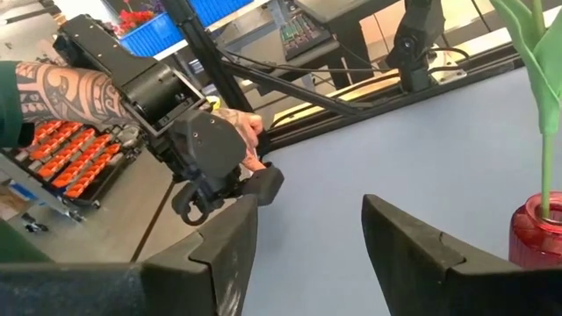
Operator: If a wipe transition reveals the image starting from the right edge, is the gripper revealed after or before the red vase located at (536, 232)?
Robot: after
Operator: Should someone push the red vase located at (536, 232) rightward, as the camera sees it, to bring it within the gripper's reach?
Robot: no
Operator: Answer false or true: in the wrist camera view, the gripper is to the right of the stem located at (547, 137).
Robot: false
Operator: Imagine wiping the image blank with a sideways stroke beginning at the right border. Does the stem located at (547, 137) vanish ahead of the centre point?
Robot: yes
